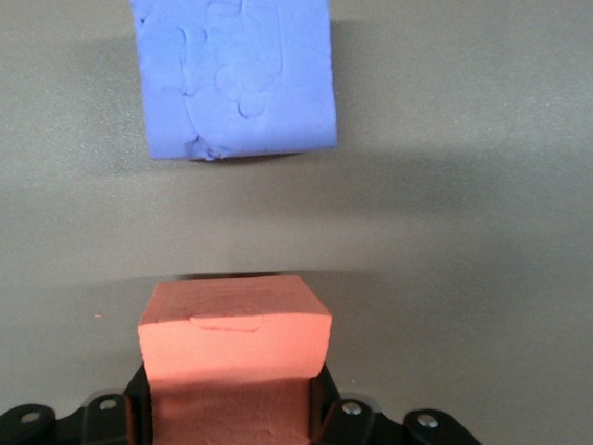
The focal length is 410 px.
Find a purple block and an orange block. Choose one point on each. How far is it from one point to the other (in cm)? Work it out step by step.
Purple block: pixel (234, 49), depth ≈ 12.4 cm
Orange block: pixel (234, 347), depth ≈ 13.4 cm
Gap across the image ≈ 9.4 cm
Depth gap = 13.4 - 12.4 = 1.0 cm
Straight-line distance = sqrt(gap across the image^2 + depth gap^2) = sqrt(9.4^2 + 1.0^2) = 9.5 cm
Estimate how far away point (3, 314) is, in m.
0.201
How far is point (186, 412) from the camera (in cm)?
13.7
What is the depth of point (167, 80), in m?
0.124
